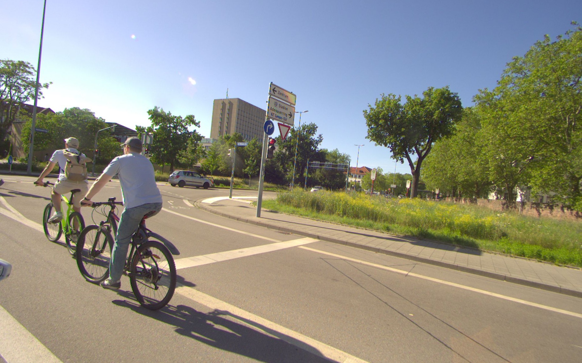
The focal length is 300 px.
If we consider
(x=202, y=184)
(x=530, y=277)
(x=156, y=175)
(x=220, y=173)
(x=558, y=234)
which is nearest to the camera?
(x=156, y=175)

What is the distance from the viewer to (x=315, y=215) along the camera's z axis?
13457mm

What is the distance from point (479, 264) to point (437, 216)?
173 inches

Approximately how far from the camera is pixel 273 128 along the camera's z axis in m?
12.2

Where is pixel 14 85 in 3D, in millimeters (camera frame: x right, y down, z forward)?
(-49586, -17852, 53292)

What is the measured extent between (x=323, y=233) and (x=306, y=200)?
202 inches

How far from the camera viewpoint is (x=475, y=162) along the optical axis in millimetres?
42025

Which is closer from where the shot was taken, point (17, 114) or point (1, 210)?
point (1, 210)

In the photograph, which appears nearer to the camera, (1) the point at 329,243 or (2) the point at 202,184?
(1) the point at 329,243

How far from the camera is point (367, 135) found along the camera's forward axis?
26.5 meters

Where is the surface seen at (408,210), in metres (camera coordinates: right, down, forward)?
(5.66, 0.96, 14.61)

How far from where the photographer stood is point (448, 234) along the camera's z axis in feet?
36.6

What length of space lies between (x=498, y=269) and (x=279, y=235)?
597cm

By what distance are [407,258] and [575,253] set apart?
18.8ft

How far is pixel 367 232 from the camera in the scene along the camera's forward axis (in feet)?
37.1

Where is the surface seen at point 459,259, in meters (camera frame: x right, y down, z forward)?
(4.71, 1.88, 8.41)

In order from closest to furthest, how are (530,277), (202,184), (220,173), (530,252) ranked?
1. (530,277)
2. (530,252)
3. (202,184)
4. (220,173)

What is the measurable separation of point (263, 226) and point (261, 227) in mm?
348

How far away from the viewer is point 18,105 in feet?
176

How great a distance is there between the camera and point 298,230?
10.3 meters

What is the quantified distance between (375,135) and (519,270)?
19.7 metres

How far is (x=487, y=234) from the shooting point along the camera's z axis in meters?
11.4

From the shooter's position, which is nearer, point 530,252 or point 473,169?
point 530,252
